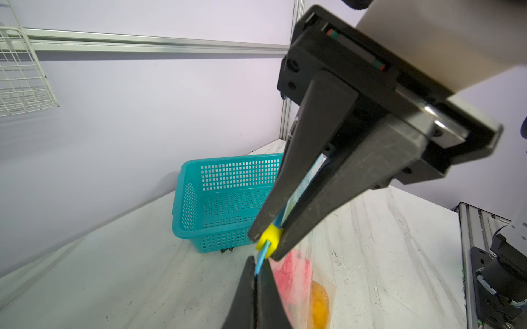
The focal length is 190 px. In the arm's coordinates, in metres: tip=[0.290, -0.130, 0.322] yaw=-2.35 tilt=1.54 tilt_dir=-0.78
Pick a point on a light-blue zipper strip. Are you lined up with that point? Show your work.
Light-blue zipper strip: pixel (260, 262)
Going straight down, the gripper lands at: (257, 269)
Error right in the picture ≈ 0.001 m
Error up in the picture ≈ -0.004 m
Picture right, in the arm's axes = (cos(yaw), sin(yaw)) = (cos(-2.35), sin(-2.35)) = (-0.703, -0.711)
Picture up, in the arm's axes = (-sin(yaw), cos(yaw)) = (0.711, -0.703)
Move = error right · picture right + error up · picture up = 0.001 · (-0.703, -0.711) + (-0.004) · (0.711, -0.703) = (-0.004, 0.002) m
Target = tip + move = (0.290, -0.130) + (-0.004, 0.002) = (0.286, -0.128) m
Length of the move = √((-0.004)² + 0.002²) = 0.004 m
Lined up (within 0.02 m)? 0.004 < 0.02, so yes
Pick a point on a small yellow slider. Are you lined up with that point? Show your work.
Small yellow slider: pixel (269, 238)
Going straight down, the gripper lands at: (257, 269)
Error right in the picture ≈ 0.005 m
Error up in the picture ≈ 0.002 m
Picture right, in the arm's axes = (cos(yaw), sin(yaw)) = (cos(-2.35), sin(-2.35)) = (-0.703, -0.711)
Picture up, in the arm's axes = (-sin(yaw), cos(yaw)) = (0.711, -0.703)
Move = error right · picture right + error up · picture up = 0.005 · (-0.703, -0.711) + 0.002 · (0.711, -0.703) = (-0.002, -0.005) m
Target = tip + move = (0.290, -0.130) + (-0.002, -0.005) = (0.288, -0.135) m
Length of the move = √((-0.002)² + (-0.005)²) = 0.005 m
Lined up (within 0.02 m)? 0.005 < 0.02, so yes
